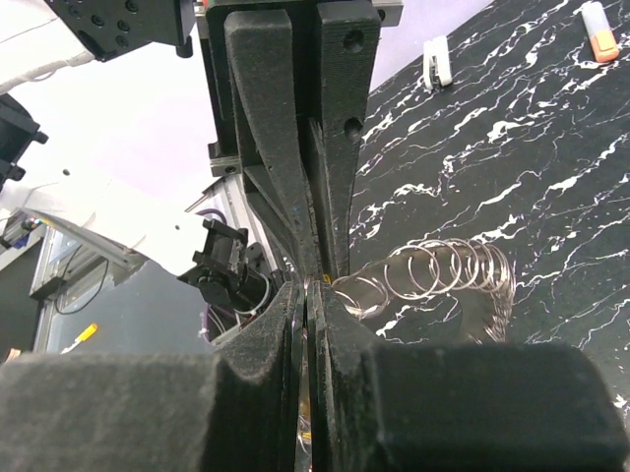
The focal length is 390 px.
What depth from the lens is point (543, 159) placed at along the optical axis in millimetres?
465

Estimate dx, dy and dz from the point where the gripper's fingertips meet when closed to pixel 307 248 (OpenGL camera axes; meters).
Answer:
(0.005, 0.013, -0.018)

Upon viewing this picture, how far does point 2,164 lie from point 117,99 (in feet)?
1.107

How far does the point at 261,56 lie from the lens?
5.21 inches

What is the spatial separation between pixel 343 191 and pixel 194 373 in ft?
0.450

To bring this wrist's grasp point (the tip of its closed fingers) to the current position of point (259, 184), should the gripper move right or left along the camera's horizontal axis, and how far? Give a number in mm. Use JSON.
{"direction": "left", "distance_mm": 19}

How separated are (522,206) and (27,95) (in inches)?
28.14

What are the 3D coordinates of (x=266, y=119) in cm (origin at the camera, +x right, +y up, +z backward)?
(-1.9, 4.5, -14.6)

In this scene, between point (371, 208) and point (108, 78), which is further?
point (108, 78)

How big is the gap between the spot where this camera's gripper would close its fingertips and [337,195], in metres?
0.042

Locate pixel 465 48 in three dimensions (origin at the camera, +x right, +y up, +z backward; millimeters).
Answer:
(251, 321, -644)

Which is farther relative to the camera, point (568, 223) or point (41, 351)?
point (41, 351)

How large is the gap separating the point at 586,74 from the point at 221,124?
0.532 metres

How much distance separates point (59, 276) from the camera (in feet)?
2.915

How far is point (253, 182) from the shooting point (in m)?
0.189

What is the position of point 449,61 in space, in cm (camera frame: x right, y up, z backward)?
(22.5, 30.0, -64.5)

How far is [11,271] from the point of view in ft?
3.534

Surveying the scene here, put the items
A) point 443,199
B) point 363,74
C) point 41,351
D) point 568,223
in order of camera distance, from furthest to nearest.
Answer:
1. point 41,351
2. point 443,199
3. point 568,223
4. point 363,74

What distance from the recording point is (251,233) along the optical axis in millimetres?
669

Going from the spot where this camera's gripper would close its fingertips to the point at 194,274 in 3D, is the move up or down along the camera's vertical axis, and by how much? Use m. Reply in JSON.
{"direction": "down", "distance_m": 0.025}

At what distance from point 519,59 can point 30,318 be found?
110.9 centimetres

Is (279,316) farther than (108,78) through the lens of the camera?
No

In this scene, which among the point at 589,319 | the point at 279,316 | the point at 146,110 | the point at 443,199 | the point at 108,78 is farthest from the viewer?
the point at 146,110

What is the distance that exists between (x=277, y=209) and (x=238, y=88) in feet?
0.195

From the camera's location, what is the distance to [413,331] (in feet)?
1.419

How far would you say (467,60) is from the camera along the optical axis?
0.625 m

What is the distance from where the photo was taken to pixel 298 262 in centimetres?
18.1
